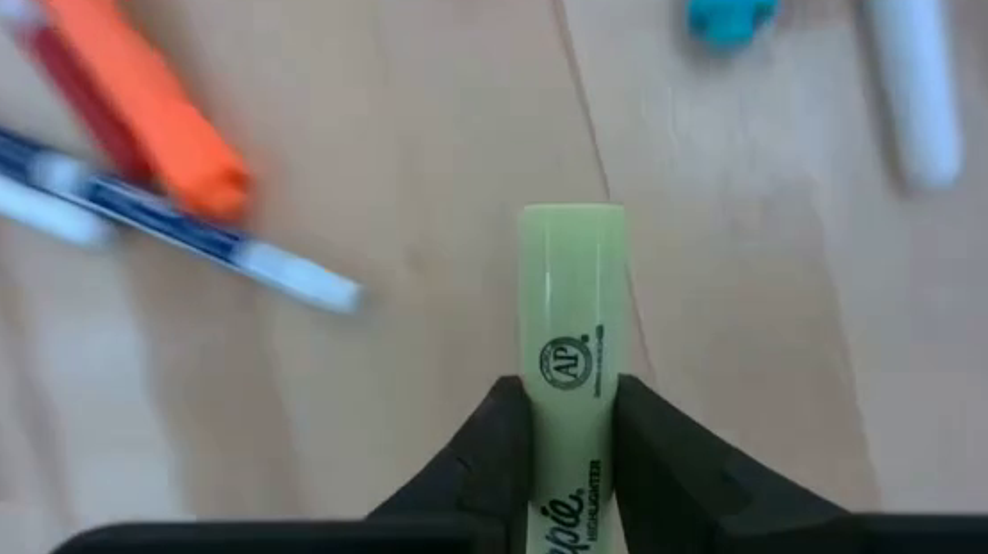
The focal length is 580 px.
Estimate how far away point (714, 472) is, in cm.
6.7
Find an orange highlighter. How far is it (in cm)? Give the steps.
Pixel: (198, 166)
Edge pixels: (113, 107), (165, 66)
Span in the image = √((165 − 113)² + (107 − 66)²) = 66 px
Physical span ≈ 1.7 cm
Distance = focal length × physical span / span in the image = 580 × 1.7 / 66 = 14.9 cm
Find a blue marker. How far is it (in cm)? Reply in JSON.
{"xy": [32, 162], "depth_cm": 15.2}
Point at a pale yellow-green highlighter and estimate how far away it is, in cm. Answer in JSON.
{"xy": [571, 268], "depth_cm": 9.1}
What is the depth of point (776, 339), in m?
0.132
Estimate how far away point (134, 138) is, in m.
0.150
